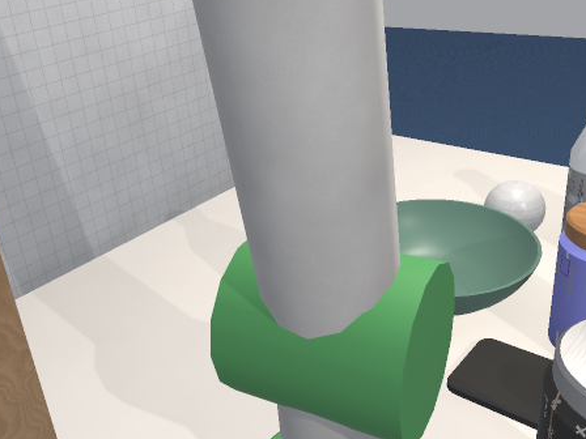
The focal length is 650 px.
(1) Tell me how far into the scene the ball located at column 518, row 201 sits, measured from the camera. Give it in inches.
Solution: 25.3
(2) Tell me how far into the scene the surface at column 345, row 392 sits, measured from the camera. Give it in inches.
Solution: 11.2
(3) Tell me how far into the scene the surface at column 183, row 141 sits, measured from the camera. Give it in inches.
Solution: 31.2
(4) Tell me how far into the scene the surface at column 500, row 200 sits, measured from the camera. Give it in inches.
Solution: 25.6
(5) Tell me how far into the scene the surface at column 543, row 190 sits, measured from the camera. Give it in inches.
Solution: 30.2
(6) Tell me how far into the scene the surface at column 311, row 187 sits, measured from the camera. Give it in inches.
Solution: 9.5
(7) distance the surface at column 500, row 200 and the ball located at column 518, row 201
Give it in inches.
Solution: 0.7
